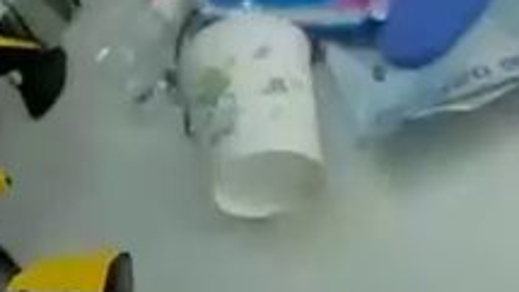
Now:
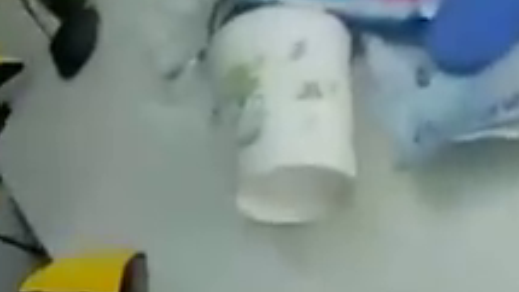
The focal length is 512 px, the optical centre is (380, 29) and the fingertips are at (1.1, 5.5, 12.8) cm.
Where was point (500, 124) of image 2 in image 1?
[451, 100]
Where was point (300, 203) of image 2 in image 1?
[272, 197]
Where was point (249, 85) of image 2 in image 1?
[221, 85]
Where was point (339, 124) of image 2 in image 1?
[304, 114]
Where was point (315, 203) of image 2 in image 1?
[286, 197]
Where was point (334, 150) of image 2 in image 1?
[301, 138]
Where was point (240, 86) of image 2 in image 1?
[212, 87]
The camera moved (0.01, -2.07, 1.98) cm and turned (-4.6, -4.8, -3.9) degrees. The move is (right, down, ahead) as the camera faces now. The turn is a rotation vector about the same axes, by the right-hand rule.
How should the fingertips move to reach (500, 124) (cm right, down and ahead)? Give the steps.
Match in image 1: (451, 100)
Lens distortion: small
Corrected for the turn = (451, 100) rotated by (4.6, 4.8, 3.9) degrees = (491, 65)
Disparity in y = 65 − 124 = -59 px
Pixels from centre = 65 − 29 = 36 px
Depth = (focal length × move down − pixels from centre × move ahead) ÷ disparity = (512 × (-2.07) − 36 × 1.98) ÷ (-59) = (-1059.84 − 71.28) ÷ (-59) = -1131.12 ÷ (-59) = 19.2 cm
Right of the camera ≈ 4.6 cm
Down from the camera ≈ 3.7 cm
Offset = (right, down, depth) − fingertips = (4.6, 3.7, 19.2) − (1.1, 5.5, 12.8) = (3.5, -1.8, 6.4) cm
Would closing now pinch that exact spot? no
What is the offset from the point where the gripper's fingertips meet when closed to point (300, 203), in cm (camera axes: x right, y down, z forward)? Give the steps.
Match in image 1: (272, 197)
Lens distortion: large, but it has little effect on this depth
Corrected for the turn = (272, 197) rotated by (4.6, 4.8, 3.9) degrees = (309, 145)
Disparity in y = 145 − 203 = -58 px
Pixels from centre = 145 − 29 = 116 px
Depth = (focal length × move down − pixels from centre × move ahead) ÷ disparity = (512 × (-2.07) − 116 × 1.98) ÷ (-58) = (-1059.84 − 229.68) ÷ (-58) = -1289.52 ÷ (-58) = 22.2 cm
Right of the camera ≈ -3.7 cm
Down from the camera ≈ 8.0 cm
Offset = (right, down, depth) − fingertips = (-3.7, 8.0, 22.2) − (1.1, 5.5, 12.8) = (-4.8, 2.5, 9.4) cm
Would closing now pinch that exact spot? no
